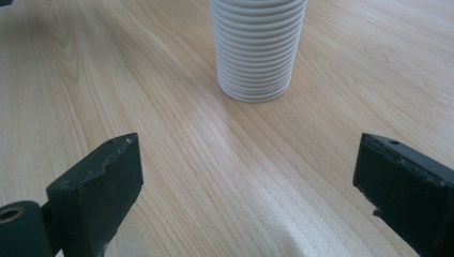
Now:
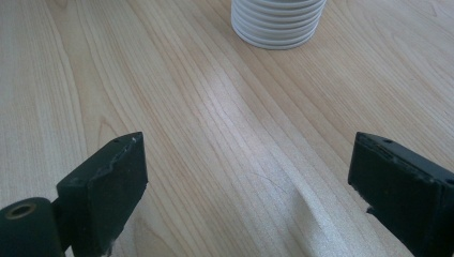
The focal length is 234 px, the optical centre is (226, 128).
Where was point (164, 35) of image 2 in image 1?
[162, 97]
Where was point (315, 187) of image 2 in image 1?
[300, 224]
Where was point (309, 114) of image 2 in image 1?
[290, 157]
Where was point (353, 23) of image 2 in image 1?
[322, 73]
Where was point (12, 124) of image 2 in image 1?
[33, 188]
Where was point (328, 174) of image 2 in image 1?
[310, 210]
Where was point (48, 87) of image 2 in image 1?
[64, 151]
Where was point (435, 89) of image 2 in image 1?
[394, 126]
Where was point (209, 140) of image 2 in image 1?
[205, 189]
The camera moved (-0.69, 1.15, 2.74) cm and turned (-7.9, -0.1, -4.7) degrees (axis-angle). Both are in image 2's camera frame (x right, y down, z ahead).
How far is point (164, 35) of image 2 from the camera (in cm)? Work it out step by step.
Same point in image 1: (162, 97)
Lens distortion: small
Corrected for the turn = (162, 97) rotated by (7.9, 0.1, 4.7) degrees = (165, 58)
Disparity in y = 58 - 35 = 23 px
Pixels from centre = 58 - 128 = -70 px
Depth = (focal length · move down - pixels from centre · move ahead) / disparity = (234 · 1.15 - (-70) · 2.74) / 23 = (269.1 - (-191.8)) / 23 = 460.9 / 23 = 20.0 cm
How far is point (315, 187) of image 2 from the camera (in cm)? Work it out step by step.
Same point in image 1: (300, 224)
Lens distortion: small
Corrected for the turn = (300, 224) rotated by (7.9, 0.1, 4.7) degrees = (291, 194)
Disparity in x = 291 - 315 = -24 px
Pixels from centre = 291 - 226 = 65 px
Depth = (focal length · move right - pixels from centre · move ahead) / disparity = (234 · (-0.69) - 65 · 2.74) / (-24) = (-161.46 - 178.1) / (-24) = -339.56 / (-24) = 14.1 cm
